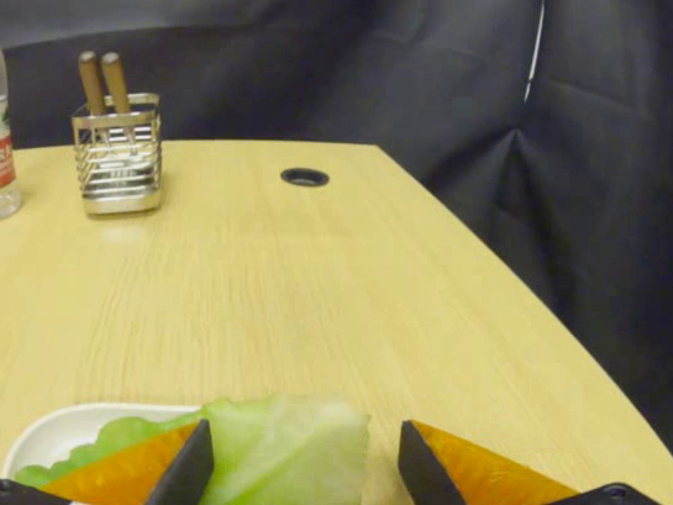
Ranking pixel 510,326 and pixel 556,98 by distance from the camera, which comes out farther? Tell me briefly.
It would be pixel 556,98.

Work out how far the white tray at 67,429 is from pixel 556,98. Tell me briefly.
I'd say 85.2 centimetres.

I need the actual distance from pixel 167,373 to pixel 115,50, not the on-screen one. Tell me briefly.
Roughly 64.0 centimetres.

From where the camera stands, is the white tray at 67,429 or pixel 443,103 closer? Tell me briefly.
The white tray at 67,429, I think.

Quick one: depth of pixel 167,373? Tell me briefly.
20.0 centimetres, roughly.

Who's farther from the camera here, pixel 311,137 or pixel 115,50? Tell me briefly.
The farther one is pixel 311,137.

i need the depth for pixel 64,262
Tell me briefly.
That's 26.8 centimetres.

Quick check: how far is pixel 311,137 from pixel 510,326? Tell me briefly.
About 58.8 centimetres, straight-line.

